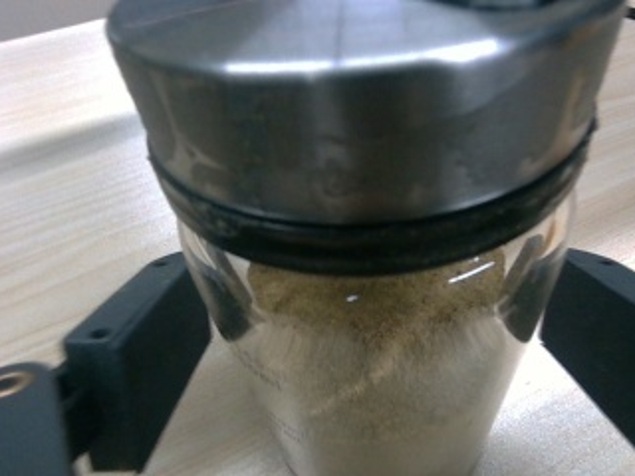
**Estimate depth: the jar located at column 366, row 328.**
5.7 centimeters

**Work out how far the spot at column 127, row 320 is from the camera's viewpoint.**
6.9 centimeters

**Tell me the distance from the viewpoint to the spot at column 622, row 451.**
10.2 centimeters

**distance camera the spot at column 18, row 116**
28.0 centimeters

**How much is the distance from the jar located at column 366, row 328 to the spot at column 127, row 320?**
3.8 centimeters

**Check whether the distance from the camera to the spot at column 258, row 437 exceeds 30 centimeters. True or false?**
false

